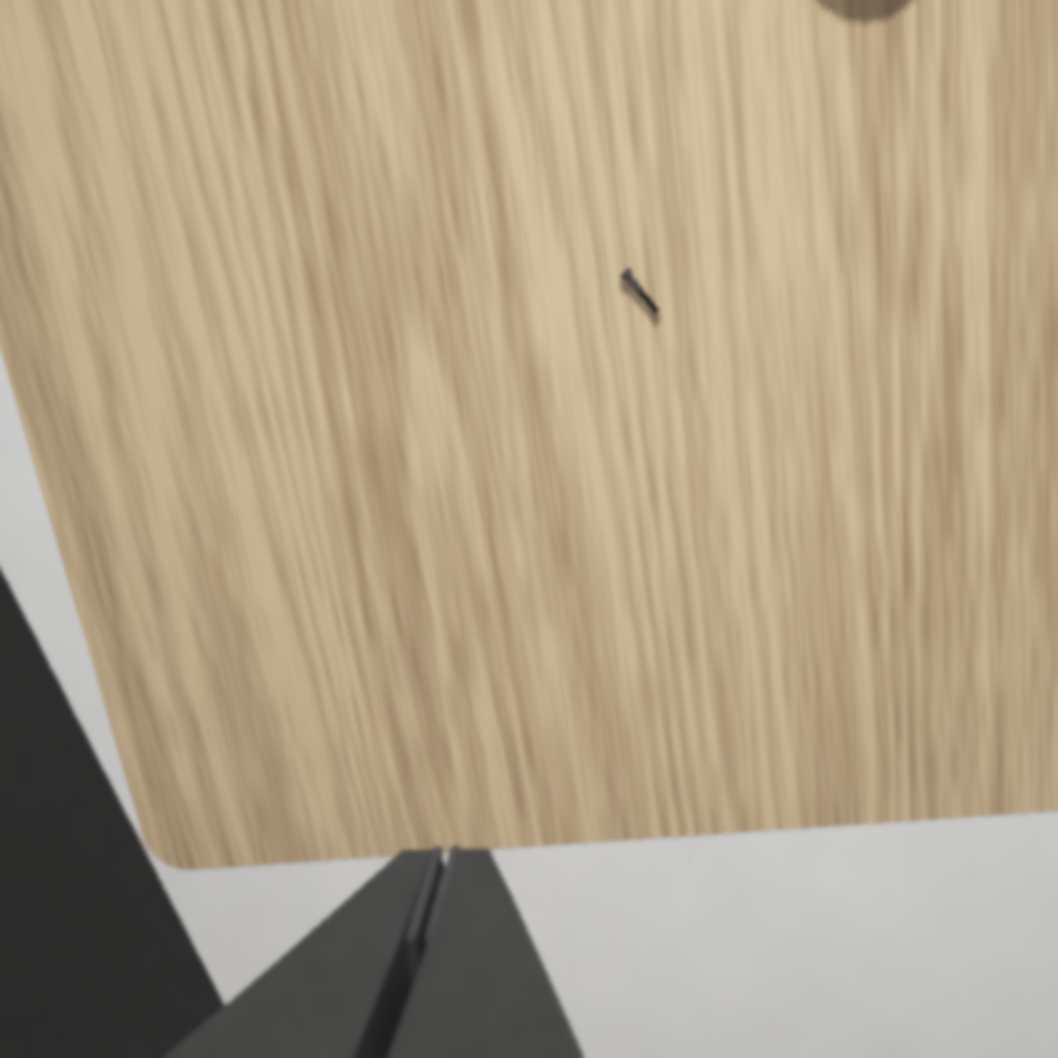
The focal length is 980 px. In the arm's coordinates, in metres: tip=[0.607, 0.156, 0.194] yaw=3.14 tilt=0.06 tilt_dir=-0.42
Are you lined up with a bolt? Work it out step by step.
Bolt: at (639, 289)
Going straight down, the gripper lands at: (620, 410)
Gap right in the picture ≈ 0.008 m
Gap up in the picture ≈ 0.043 m
Picture right, in the arm's axes = (cos(yaw), sin(yaw)) = (cos(3.14), sin(3.14)) = (-1.000, 0.002)
Picture up, in the arm's axes = (-sin(yaw), cos(yaw)) = (-0.002, -1.000)
Move = gap right * picture right + gap up * picture up = 0.008 * (-1.000, 0.002) + 0.043 * (-0.002, -1.000) = (-0.008, -0.043) m
New position = tip + move = (0.607, 0.156) + (-0.008, -0.043) = (0.599, 0.113) m
Distance to move = sqrt((-0.008)^2 + (-0.043)^2) = 0.044 m
Lined up (within 0.02 m)? 0.044 >= 0.02, so no
